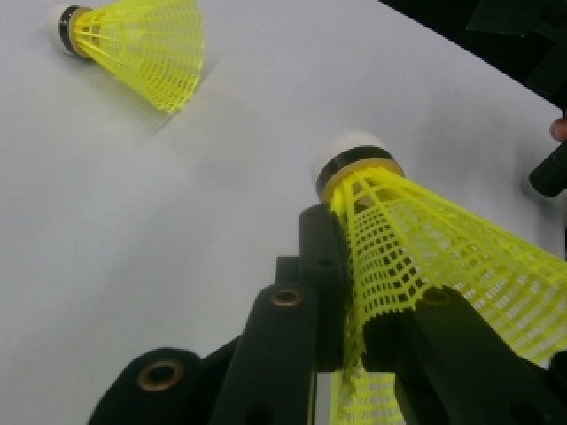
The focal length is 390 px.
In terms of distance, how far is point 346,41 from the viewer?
324 millimetres

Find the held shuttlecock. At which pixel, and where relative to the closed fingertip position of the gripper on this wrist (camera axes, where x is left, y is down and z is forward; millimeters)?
(420, 257), offset (-13, 2, -35)

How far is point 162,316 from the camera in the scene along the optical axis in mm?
165

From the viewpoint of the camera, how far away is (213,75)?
25.6 centimetres

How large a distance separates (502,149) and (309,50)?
176 millimetres

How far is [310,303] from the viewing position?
69 millimetres

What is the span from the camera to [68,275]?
0.16 m

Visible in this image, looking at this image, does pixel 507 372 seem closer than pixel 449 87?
Yes

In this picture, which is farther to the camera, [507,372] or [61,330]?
[61,330]

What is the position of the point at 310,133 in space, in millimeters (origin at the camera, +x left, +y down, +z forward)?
(-18, -52, 252)

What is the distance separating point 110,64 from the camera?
0.687 ft

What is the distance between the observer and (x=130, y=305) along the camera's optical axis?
0.16 m

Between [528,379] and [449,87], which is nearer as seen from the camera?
[528,379]

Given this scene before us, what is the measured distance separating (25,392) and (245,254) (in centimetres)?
9.9

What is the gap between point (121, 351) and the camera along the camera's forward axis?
154 mm

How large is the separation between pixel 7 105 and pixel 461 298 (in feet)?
0.75

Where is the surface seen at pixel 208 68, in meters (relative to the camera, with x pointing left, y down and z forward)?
(0.050, -0.096, 0.259)

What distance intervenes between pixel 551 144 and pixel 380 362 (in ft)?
1.14
